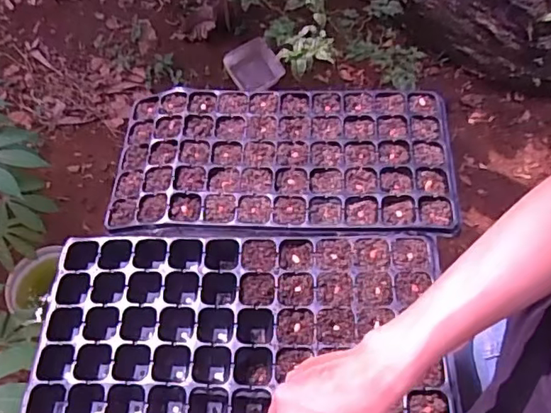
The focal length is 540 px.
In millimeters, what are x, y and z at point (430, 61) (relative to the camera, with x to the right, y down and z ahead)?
(626, -588, 2214)

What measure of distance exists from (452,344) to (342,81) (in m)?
1.743

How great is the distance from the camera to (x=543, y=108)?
6.981 ft

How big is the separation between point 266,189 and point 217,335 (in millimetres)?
227

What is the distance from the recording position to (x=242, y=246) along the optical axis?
2.501 feet

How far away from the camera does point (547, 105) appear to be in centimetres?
212.3

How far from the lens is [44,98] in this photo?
1.913 meters

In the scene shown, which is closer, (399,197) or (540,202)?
(540,202)

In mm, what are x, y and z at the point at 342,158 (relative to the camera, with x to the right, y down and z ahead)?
(103, -75, 842)

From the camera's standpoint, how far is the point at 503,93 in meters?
2.179

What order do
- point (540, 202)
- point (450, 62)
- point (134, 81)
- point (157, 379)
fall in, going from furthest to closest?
point (450, 62) > point (134, 81) > point (157, 379) > point (540, 202)

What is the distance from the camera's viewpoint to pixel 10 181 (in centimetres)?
107.4

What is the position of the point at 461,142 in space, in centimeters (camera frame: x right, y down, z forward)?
(69.9, -24.0, 205.4)

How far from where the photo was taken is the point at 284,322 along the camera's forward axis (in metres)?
0.703

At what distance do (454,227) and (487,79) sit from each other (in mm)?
1585

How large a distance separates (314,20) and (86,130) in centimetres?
93.0

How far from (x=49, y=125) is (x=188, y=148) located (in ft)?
3.803

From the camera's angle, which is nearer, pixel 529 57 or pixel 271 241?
pixel 271 241

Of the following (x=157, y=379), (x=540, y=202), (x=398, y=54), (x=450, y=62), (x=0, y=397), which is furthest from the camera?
(x=450, y=62)

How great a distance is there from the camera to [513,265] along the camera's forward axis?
0.415 metres

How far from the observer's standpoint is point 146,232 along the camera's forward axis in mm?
789

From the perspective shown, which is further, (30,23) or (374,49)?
(30,23)

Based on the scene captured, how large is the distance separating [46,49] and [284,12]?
111.0cm
